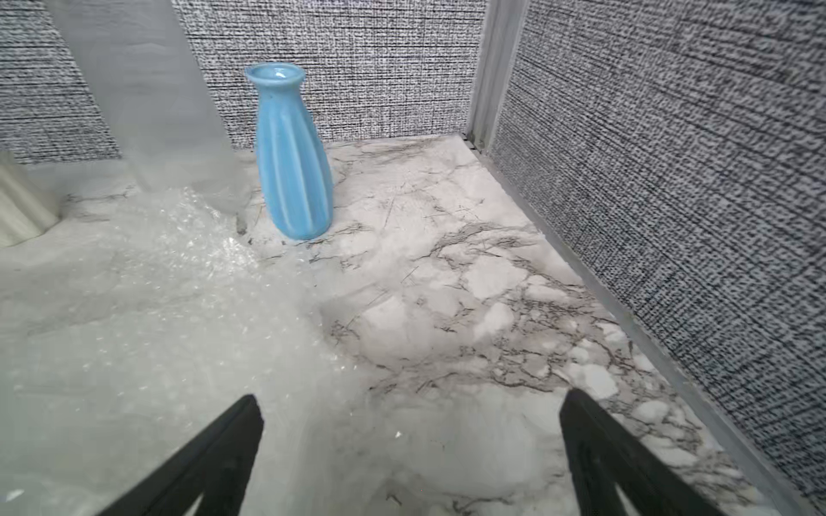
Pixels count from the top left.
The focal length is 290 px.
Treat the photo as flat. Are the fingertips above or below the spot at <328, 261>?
The fingertips appear below the spot at <328, 261> in the photo.

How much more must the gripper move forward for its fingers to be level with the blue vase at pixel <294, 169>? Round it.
16 centimeters in the pointing direction.

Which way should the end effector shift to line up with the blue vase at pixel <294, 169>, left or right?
Left for the blue vase at pixel <294, 169>.

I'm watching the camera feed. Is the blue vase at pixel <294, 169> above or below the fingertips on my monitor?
In the 2D image, the blue vase at pixel <294, 169> is above the fingertips.

